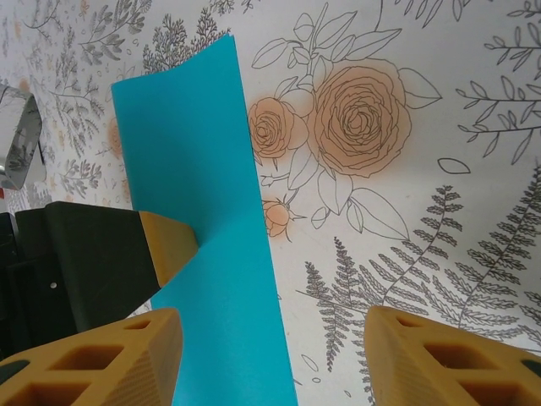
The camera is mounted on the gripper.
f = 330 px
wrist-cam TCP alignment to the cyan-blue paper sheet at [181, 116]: 49 mm to the left and 35 mm up
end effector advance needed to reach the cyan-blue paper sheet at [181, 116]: 111 mm
